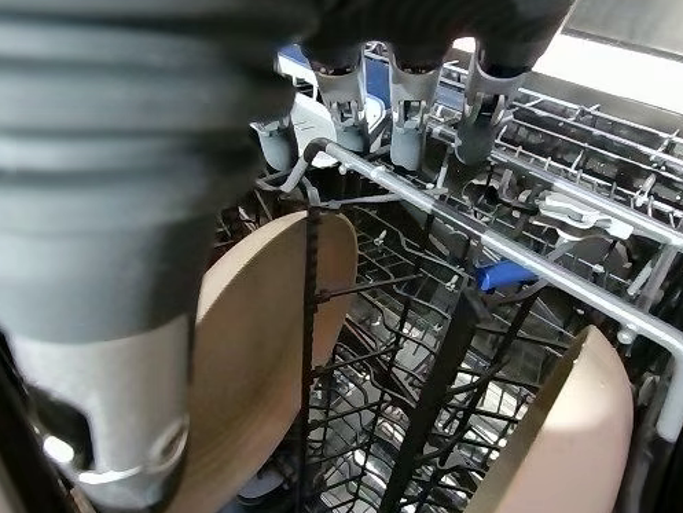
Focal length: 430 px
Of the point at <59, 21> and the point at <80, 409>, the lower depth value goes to the point at <59, 21>.
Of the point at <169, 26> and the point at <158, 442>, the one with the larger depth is the point at <158, 442>.
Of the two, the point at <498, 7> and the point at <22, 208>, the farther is the point at <498, 7>.
